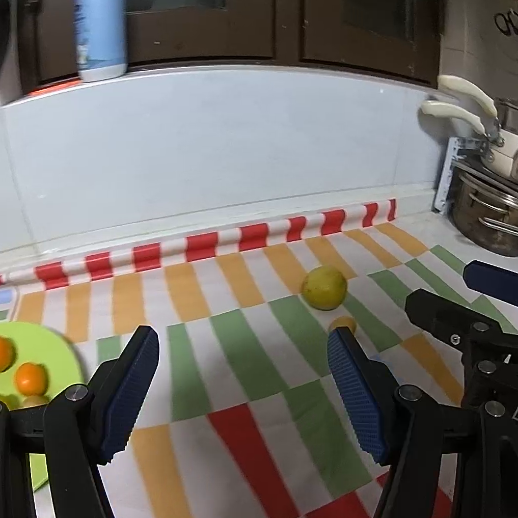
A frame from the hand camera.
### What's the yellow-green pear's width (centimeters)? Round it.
5

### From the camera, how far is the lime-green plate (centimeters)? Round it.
27

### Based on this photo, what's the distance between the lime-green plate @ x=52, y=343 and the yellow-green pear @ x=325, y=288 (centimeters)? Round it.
30

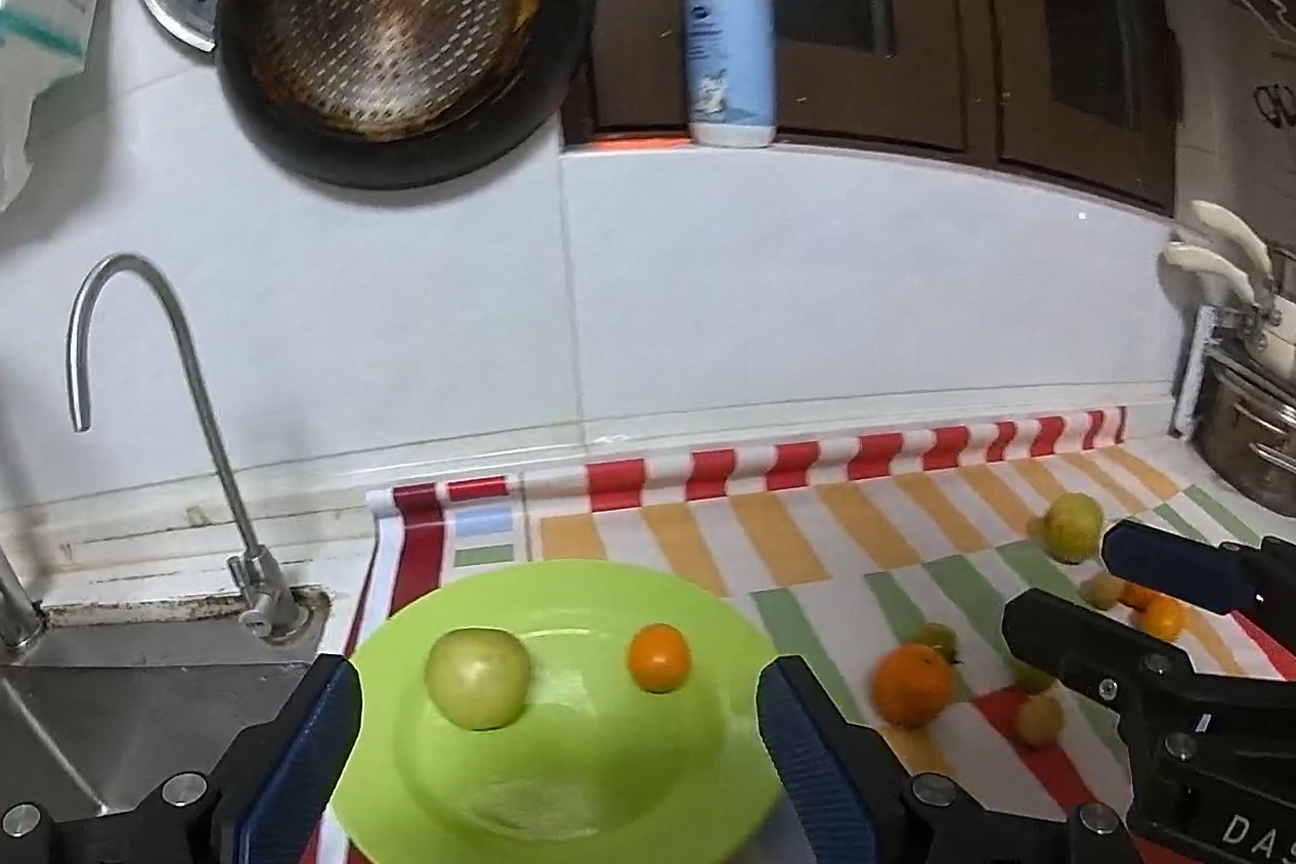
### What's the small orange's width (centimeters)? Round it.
3

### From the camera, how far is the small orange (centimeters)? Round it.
29

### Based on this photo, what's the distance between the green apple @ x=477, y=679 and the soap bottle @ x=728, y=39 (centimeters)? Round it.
41

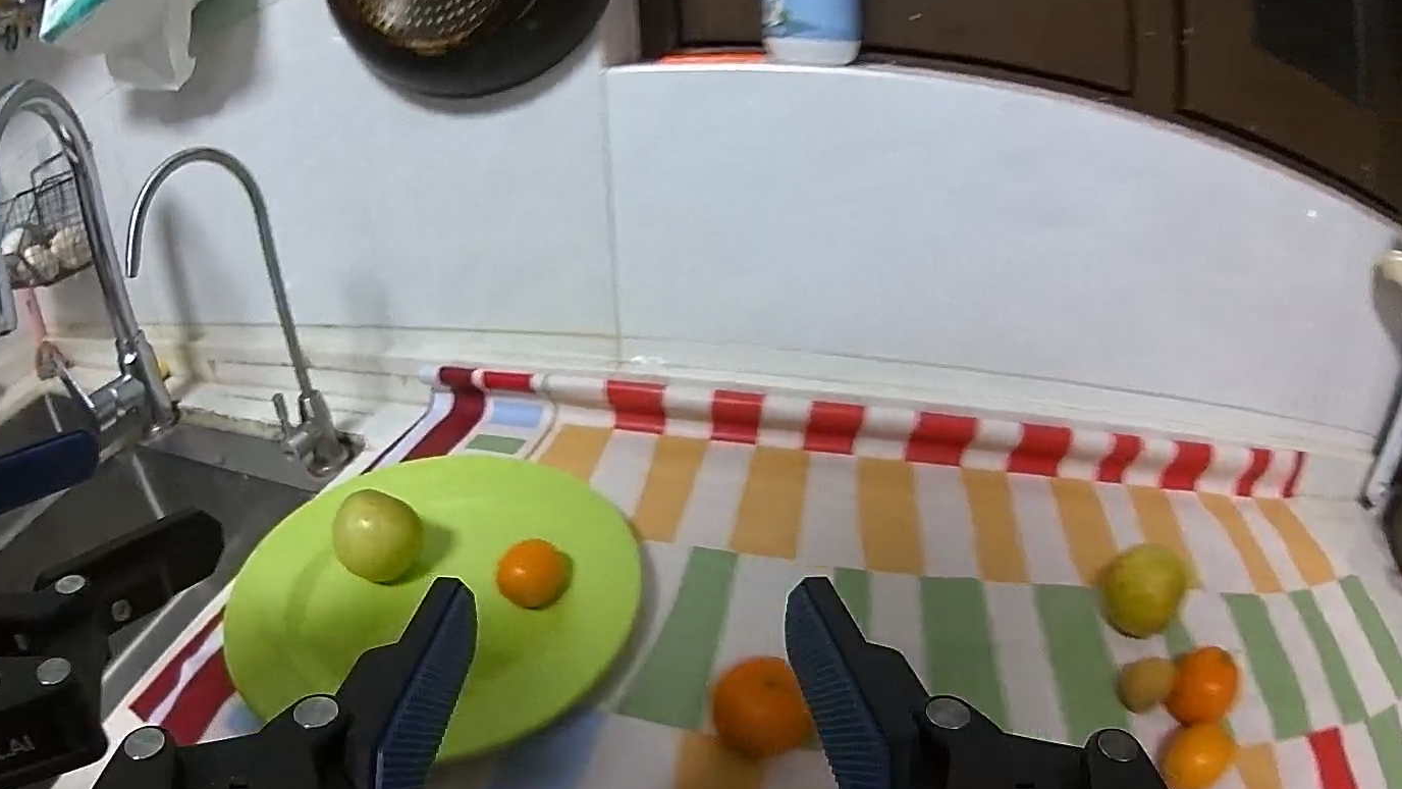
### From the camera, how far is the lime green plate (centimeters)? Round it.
27

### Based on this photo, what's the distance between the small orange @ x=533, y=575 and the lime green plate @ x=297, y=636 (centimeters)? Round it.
13

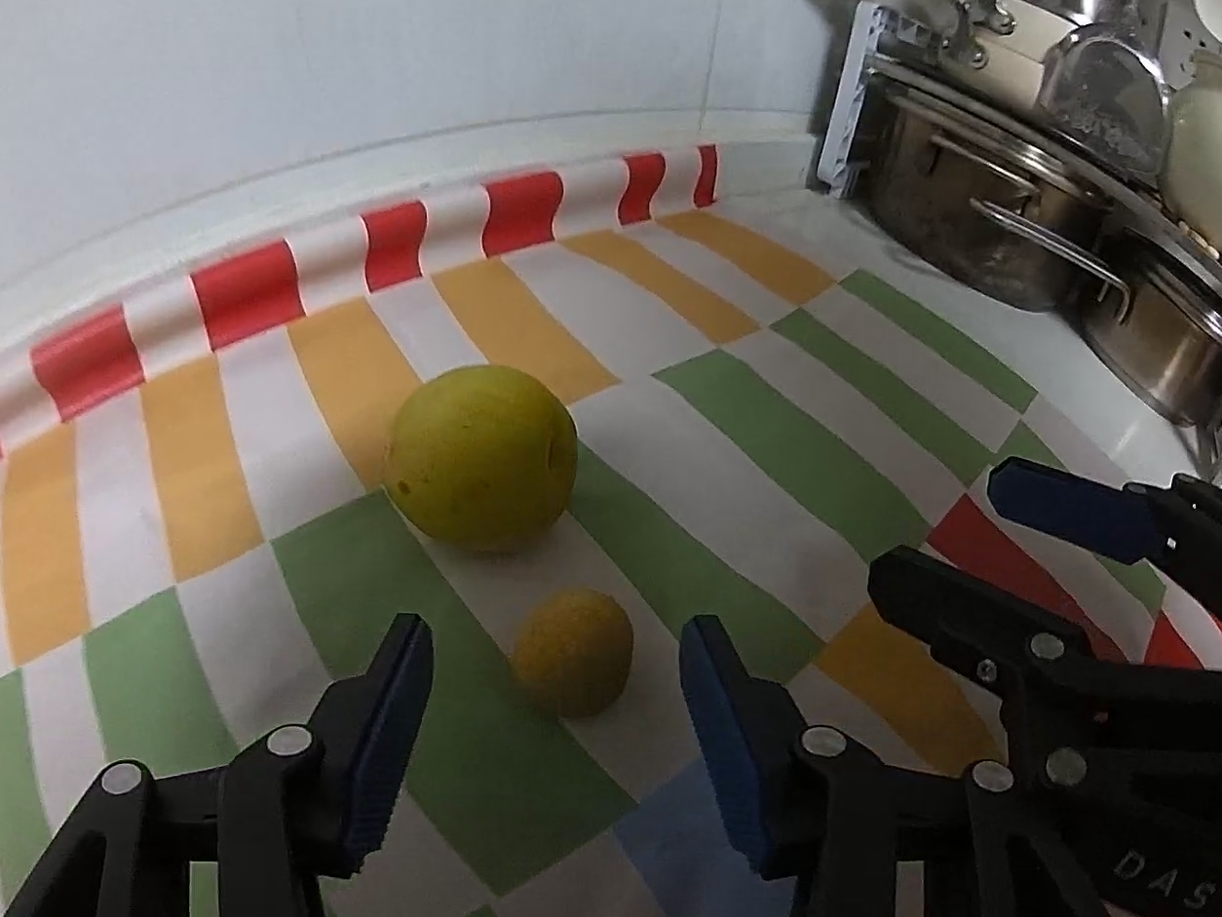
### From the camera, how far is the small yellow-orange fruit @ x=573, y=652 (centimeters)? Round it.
12

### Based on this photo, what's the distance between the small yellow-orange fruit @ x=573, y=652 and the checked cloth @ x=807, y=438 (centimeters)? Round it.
13

